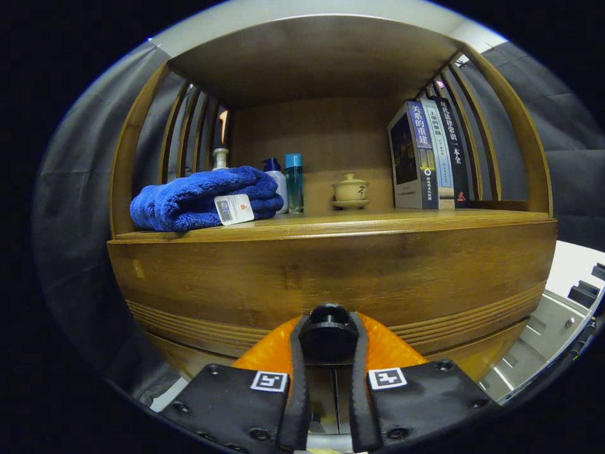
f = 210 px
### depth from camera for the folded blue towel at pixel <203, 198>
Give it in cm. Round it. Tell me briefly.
About 19 centimetres from the camera.

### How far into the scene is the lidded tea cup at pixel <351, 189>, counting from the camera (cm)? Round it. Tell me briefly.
Approximately 41 centimetres.

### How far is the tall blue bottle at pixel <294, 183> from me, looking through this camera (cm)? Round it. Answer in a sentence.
It's about 43 centimetres away.

